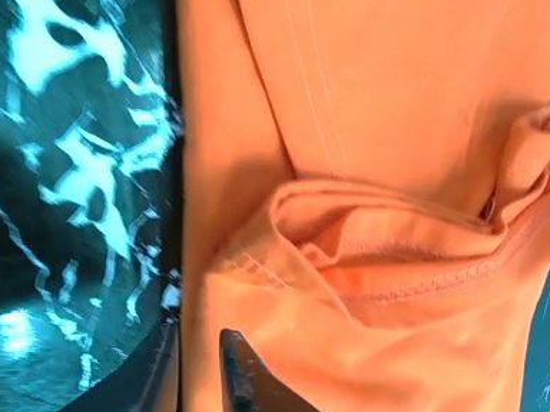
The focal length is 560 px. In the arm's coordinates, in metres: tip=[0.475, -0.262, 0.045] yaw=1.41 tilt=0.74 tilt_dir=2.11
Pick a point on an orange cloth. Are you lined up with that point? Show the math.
Orange cloth: pixel (386, 75)
Spot straight below the gripper: (145, 298)
Error right in the picture ≈ 0.077 m
Error up in the picture ≈ 0.063 m
Picture right, in the arm's axes = (cos(yaw), sin(yaw)) = (cos(1.41), sin(1.41)) = (0.160, 0.987)
Picture up, in the arm's axes = (-sin(yaw), cos(yaw)) = (-0.987, 0.160)
Move = error right × picture right + error up × picture up = 0.077 × (0.160, 0.987) + 0.063 × (-0.987, 0.160) = (-0.050, 0.086) m
Goal = tip + move = (0.475, -0.262) + (-0.050, 0.086) = (0.425, -0.176) m
Distance to move = √((-0.050)² + 0.086²) = 0.099 m
Lined up (within 0.02 m)? 0.099 ≥ 0.02, so no
